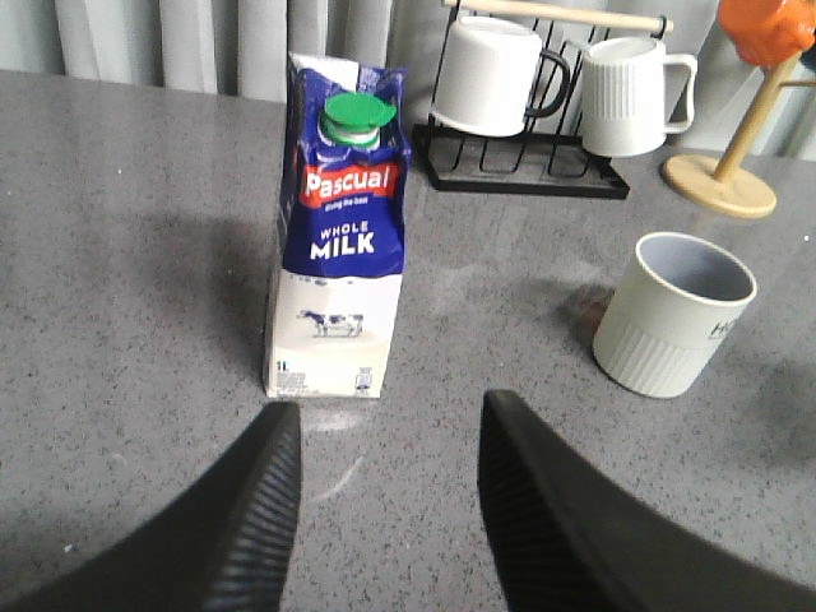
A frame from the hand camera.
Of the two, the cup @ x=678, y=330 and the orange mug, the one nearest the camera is the cup.
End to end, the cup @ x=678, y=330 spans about twelve centimetres.
